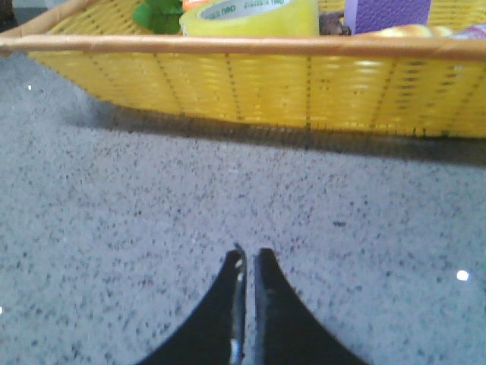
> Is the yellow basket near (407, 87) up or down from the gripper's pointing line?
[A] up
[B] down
[A] up
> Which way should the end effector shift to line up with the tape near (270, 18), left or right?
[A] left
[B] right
[B] right
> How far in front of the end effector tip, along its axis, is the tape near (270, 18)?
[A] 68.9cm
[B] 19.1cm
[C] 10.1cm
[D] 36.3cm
[B] 19.1cm
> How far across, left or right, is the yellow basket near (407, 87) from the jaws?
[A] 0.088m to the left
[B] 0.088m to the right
[B] 0.088m to the right
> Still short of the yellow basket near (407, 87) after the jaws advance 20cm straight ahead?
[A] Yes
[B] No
[B] No
